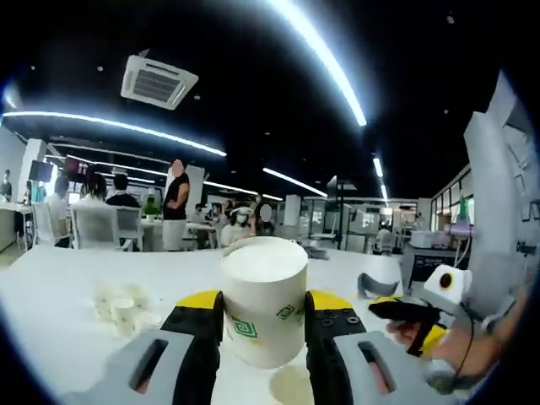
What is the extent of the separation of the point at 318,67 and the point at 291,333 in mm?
2268

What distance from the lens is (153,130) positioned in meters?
2.770

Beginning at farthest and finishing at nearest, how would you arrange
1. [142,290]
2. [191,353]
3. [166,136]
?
[166,136]
[142,290]
[191,353]

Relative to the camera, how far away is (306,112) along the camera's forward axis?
7.913 ft

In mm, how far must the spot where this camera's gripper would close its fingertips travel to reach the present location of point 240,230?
1773

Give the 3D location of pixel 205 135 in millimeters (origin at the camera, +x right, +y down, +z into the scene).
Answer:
(-1281, -1564, 3291)

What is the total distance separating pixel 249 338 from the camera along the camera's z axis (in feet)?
0.321

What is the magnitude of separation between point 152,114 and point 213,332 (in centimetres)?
355.7

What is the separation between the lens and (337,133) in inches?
111.73

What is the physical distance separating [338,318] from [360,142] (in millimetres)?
3633

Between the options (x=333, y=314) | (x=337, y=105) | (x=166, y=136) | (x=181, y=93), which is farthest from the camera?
(x=166, y=136)

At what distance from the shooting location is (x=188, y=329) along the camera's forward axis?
66 mm

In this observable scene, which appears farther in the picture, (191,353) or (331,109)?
(331,109)

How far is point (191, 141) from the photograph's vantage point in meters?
3.405

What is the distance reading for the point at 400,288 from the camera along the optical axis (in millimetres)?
578

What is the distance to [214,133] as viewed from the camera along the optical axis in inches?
127.60

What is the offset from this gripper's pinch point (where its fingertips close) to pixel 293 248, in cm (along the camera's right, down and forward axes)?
(2.0, -2.5, -0.2)

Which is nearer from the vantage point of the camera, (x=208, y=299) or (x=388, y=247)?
(x=208, y=299)

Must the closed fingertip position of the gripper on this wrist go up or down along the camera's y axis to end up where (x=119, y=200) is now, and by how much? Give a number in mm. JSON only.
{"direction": "up", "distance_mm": 178}

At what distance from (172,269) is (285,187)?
5249mm

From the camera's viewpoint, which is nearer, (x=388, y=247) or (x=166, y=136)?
(x=166, y=136)

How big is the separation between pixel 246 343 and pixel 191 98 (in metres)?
2.912

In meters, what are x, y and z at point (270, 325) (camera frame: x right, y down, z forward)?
(0.002, 0.070, 0.094)

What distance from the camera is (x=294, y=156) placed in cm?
404.6

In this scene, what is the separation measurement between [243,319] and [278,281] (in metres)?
0.037

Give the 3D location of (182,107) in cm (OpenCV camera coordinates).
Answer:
(-138.3, -168.9, 231.3)

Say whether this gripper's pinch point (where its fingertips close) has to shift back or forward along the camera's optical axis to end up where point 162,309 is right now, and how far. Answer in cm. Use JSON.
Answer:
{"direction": "forward", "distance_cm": 23.8}
